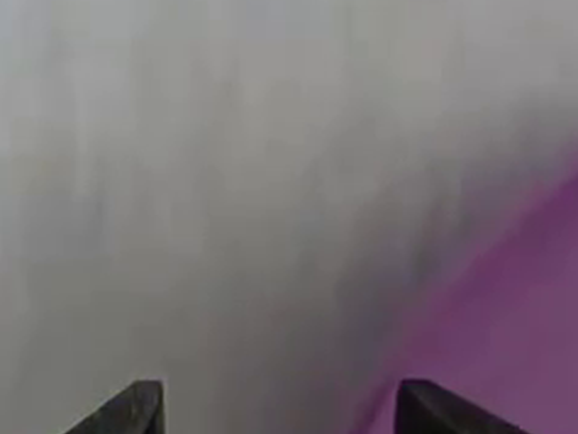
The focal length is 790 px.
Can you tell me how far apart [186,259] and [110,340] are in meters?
0.015

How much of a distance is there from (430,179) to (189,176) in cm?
3.7

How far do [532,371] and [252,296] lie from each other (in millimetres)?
51

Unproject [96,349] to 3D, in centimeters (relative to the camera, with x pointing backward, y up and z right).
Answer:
(-10.5, -1.8, -2.6)

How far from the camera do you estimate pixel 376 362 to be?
4.70 inches

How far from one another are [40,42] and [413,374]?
73mm

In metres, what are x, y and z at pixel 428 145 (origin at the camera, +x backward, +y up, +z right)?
(-0.123, 0.011, 0.021)

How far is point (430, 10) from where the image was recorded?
0.408 feet

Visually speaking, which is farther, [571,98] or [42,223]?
[571,98]

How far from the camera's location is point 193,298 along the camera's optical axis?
4.32 inches

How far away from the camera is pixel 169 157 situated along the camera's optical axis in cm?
11.0

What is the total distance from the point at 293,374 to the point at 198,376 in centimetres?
1.4

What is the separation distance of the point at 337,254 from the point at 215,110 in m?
0.027

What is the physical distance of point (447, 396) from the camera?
0.098 meters

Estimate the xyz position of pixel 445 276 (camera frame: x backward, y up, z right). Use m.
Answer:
(-0.124, -0.009, 0.024)

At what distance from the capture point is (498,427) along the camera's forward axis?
0.088m

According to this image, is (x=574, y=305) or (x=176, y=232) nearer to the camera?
(x=176, y=232)

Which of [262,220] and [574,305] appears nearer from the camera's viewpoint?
[262,220]

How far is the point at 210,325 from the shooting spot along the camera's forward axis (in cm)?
11.0

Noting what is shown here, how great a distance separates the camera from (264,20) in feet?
0.380

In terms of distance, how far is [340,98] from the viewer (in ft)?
0.390
